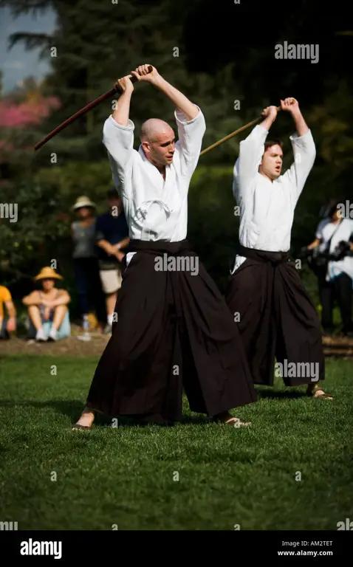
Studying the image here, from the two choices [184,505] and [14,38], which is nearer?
[184,505]

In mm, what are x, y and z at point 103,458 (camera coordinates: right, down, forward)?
(-409, 976, 5996)

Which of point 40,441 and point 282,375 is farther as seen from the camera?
point 282,375

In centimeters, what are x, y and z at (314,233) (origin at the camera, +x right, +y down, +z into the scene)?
(203, -73, 1588)

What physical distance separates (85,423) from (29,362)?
5636mm

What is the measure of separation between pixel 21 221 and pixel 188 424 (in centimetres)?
1065

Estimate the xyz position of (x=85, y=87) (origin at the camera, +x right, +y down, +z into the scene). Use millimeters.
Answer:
(-2095, -4505, 24766)

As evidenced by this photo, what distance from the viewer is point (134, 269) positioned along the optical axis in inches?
273

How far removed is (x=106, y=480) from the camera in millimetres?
5473

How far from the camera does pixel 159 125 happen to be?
691 cm

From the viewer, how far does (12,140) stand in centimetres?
2425

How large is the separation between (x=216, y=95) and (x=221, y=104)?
136cm

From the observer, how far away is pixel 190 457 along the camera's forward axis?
5992mm

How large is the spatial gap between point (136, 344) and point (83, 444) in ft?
2.56

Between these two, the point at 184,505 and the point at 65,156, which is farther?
the point at 65,156

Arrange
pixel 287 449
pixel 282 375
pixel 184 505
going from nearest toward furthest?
1. pixel 184 505
2. pixel 287 449
3. pixel 282 375

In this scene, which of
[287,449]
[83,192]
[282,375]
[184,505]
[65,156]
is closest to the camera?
[184,505]

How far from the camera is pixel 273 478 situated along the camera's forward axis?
5453 mm

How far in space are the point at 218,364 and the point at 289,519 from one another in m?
2.33

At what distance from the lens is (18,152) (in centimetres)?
2383

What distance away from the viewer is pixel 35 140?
24141 mm

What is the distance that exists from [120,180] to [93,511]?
99.8 inches

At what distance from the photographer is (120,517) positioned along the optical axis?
15.9 ft
